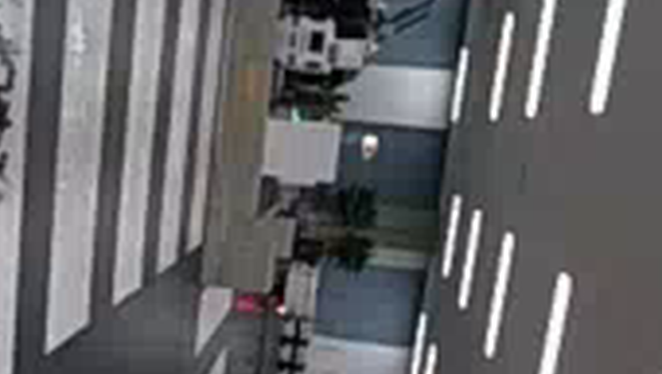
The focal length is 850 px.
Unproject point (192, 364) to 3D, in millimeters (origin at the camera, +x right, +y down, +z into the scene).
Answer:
(-1140, 1467, 6844)

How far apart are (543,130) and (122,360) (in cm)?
507.2

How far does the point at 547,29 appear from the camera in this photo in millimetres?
8719

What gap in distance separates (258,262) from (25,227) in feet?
13.66

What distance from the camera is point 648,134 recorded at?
5363mm

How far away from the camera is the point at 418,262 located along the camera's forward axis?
45.070 feet

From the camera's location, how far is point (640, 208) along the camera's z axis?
527.6cm

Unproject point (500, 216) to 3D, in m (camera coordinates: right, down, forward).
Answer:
(1.713, 0.342, 9.526)

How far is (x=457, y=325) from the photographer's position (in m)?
11.19

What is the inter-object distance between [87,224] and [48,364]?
0.65 meters

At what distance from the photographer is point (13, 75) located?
260.7cm

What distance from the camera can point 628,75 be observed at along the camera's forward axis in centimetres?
595.5

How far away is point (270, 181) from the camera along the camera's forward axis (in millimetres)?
9635

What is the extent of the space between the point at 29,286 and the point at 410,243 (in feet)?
36.50

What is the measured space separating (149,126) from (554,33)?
16.185ft

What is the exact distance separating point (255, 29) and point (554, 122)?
8.781 ft

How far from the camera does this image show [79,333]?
3.61 metres

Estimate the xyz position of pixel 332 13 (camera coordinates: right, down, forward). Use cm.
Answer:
(-4.1, -179.9, 933.9)
